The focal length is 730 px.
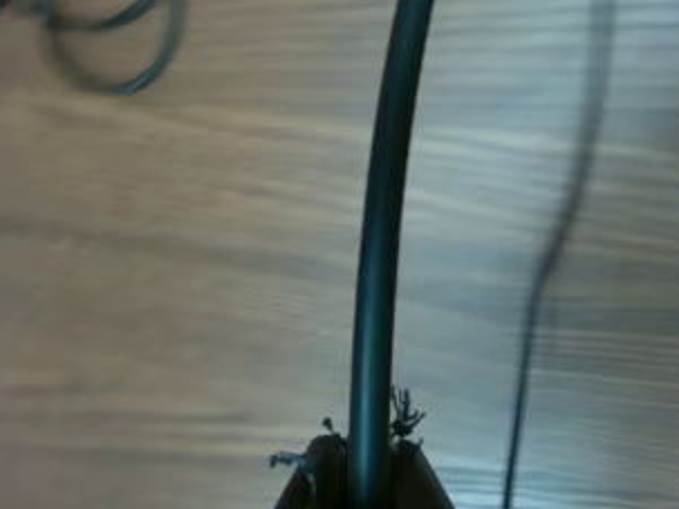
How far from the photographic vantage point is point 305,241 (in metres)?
0.376

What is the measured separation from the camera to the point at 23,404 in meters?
0.457

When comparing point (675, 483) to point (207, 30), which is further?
point (207, 30)

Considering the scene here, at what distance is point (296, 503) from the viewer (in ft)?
0.244

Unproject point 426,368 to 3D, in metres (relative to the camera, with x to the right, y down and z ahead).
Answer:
(0.044, 0.057, 0.368)

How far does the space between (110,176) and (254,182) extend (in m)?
0.087

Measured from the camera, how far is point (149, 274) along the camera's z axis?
411 millimetres

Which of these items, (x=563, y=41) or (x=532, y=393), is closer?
(x=563, y=41)

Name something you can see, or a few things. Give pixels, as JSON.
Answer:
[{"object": "long thin black cable", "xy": [386, 214]}]

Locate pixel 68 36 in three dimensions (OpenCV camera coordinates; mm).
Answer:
(-148, -120, 399)

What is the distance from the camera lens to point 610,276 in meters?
0.330

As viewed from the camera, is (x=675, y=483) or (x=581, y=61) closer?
(x=581, y=61)

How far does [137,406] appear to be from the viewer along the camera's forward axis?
429 millimetres

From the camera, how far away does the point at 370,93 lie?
1.149 ft

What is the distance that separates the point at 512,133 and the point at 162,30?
0.190m

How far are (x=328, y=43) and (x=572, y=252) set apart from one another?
0.507ft

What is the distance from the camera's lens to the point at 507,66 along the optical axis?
0.327 metres

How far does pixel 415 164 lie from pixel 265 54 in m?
0.095
